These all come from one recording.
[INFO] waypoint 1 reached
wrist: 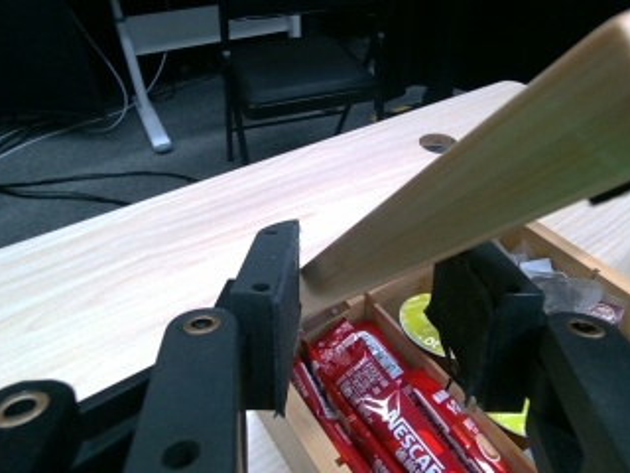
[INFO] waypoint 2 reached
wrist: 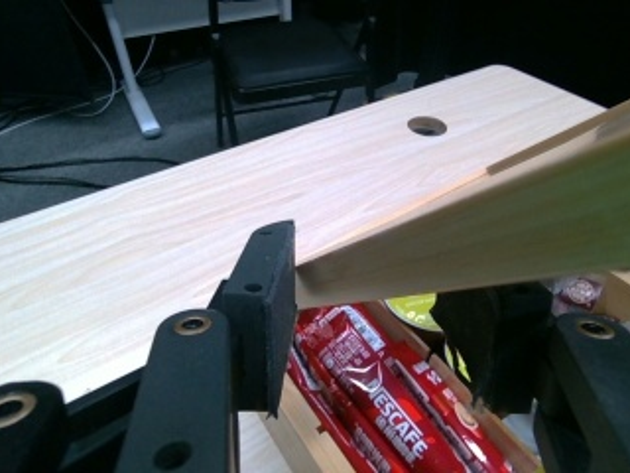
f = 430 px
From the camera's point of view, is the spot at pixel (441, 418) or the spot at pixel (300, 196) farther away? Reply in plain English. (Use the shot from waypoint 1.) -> Of the spot at pixel (300, 196) and the spot at pixel (441, 418), the one with the larger depth is the spot at pixel (300, 196).
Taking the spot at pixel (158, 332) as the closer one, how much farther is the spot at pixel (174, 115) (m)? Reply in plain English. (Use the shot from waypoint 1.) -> Behind the spot at pixel (158, 332), at a greater camera distance, sits the spot at pixel (174, 115), by 1.599 metres.
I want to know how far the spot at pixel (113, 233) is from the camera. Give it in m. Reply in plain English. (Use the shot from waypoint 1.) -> The image puts the spot at pixel (113, 233) at a depth of 0.415 metres.
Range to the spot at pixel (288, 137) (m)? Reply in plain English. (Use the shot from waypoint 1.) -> The z-distance from the camera to the spot at pixel (288, 137) is 1.757 metres.
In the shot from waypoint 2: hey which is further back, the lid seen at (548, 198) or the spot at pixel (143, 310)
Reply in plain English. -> Comparing the spot at pixel (143, 310) and the lid seen at (548, 198), the more distant object is the spot at pixel (143, 310).
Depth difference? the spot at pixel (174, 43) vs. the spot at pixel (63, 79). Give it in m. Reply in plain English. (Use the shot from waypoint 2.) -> Depth-wise, the spot at pixel (174, 43) exceeds the spot at pixel (63, 79) by 0.556 metres.
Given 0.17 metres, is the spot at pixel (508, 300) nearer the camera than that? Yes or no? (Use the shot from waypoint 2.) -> Yes
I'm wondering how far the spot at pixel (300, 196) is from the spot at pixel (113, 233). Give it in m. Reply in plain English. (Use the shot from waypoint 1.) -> The spot at pixel (113, 233) and the spot at pixel (300, 196) are 0.186 metres apart.
